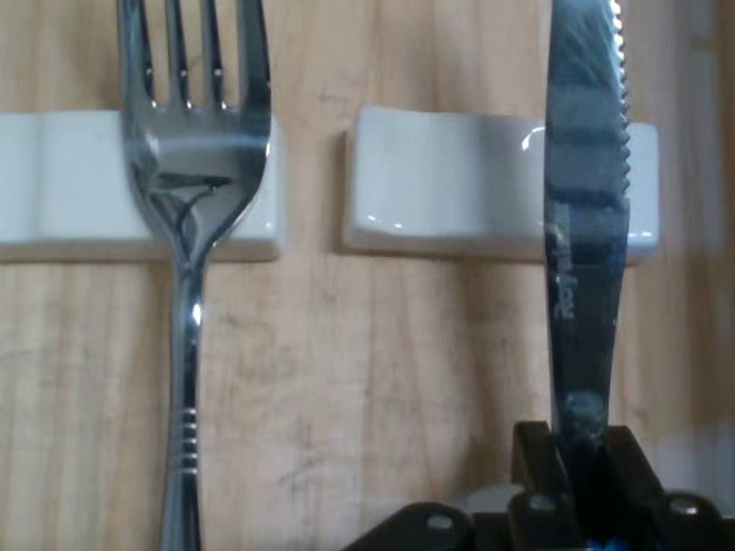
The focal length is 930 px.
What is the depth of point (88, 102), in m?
0.231
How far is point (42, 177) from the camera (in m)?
0.209
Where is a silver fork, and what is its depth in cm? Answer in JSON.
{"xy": [194, 157], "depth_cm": 20.7}
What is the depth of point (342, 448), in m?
0.221
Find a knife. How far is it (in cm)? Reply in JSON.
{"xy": [584, 214], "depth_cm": 17.1}
